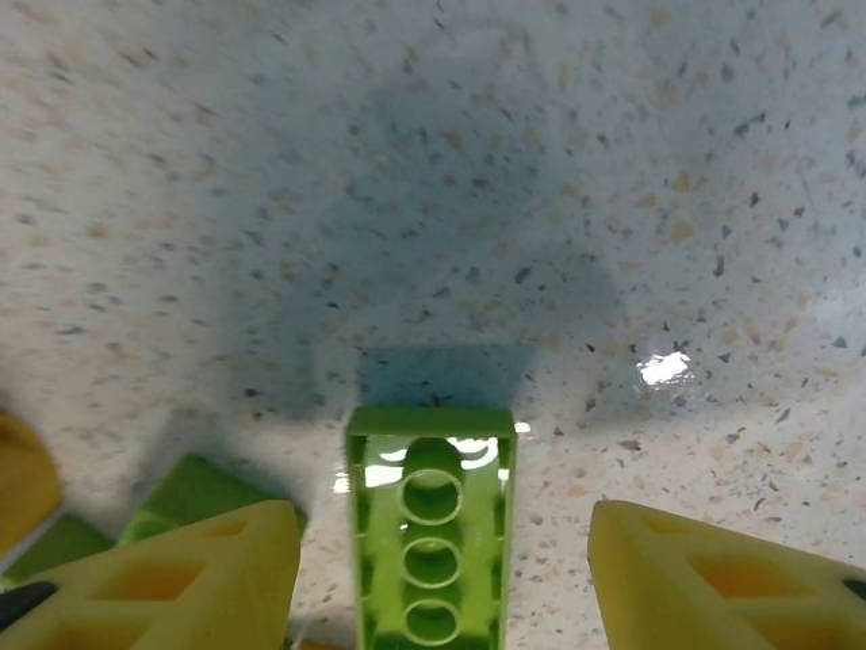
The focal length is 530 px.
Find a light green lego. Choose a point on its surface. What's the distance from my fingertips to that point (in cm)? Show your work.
Where the fingertips would meet: pixel (442, 527), depth ≈ 9.3 cm
Light green lego: pixel (430, 470), depth ≈ 9.9 cm
Forward = object depth - fingertip depth = 9.9 - 9.3 = 0.6 cm
Right of the fingertips ≈ -0.2 cm
Down from the fingertips ≈ -0.8 cm
Total distance = sqrt(forward^2 + right^2 + down^2) = sqrt(0.6^2 + (-0.2)^2 + (-0.8)^2) = 1.0 cm
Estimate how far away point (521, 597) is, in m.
0.125
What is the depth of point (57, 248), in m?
0.101
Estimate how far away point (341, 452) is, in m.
0.114
